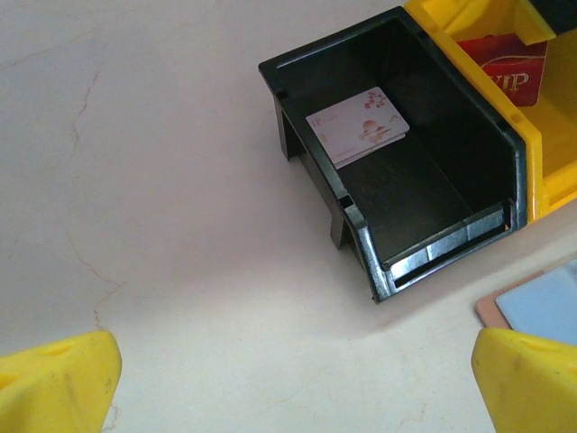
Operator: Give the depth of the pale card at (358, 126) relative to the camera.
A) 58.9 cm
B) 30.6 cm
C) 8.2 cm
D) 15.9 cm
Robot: B
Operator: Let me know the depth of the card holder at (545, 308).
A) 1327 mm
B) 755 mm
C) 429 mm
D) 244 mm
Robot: D
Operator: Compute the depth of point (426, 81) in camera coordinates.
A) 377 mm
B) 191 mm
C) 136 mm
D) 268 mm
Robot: D
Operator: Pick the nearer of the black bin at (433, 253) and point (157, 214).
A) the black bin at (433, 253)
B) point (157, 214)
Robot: A
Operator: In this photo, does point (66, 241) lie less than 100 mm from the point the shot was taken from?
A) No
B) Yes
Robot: A
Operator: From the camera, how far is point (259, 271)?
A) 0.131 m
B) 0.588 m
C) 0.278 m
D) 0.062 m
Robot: C
